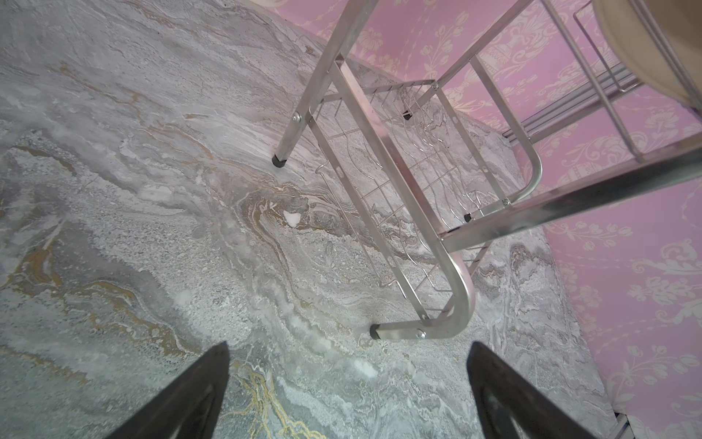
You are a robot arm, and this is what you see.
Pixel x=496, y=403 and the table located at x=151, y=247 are 25 centimeters apart.
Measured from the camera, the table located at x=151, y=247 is 21 centimeters away.
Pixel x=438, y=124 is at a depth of 57 centimeters.
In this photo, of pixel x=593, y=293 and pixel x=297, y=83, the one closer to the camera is pixel x=297, y=83.
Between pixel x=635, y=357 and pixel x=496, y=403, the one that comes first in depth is pixel x=496, y=403.
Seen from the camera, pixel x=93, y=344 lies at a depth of 17 centimeters.
